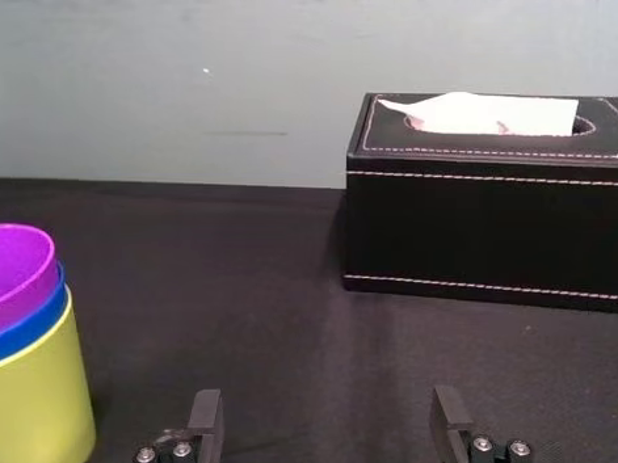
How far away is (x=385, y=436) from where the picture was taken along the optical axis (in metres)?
0.244

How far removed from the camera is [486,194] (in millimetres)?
289

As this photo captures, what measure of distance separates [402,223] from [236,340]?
120 millimetres

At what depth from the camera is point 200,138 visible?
75.3 centimetres

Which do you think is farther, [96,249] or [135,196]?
[135,196]

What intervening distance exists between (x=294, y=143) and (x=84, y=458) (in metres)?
0.556

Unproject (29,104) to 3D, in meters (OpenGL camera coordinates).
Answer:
(-0.425, 0.194, -0.772)

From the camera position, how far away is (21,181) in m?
0.504

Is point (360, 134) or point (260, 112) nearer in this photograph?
point (360, 134)

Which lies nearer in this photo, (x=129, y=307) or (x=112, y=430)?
(x=112, y=430)

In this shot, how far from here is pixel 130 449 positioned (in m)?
0.239

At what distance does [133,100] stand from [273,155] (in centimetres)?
21.8

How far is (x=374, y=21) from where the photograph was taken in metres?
0.635

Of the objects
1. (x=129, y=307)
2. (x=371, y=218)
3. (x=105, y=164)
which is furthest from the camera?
(x=105, y=164)

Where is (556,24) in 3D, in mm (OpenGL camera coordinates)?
(286, 240, -604)

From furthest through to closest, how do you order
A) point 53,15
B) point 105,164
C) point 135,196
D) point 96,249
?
point 105,164 → point 53,15 → point 135,196 → point 96,249

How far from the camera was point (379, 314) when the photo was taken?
320 mm

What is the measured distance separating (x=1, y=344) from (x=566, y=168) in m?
0.270

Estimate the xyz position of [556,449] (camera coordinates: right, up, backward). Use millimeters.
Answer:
(113, -99, -236)

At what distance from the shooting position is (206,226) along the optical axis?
41.9cm

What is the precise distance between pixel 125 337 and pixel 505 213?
234 mm

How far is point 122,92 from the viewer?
2.415 ft

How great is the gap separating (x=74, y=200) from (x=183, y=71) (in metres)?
0.310
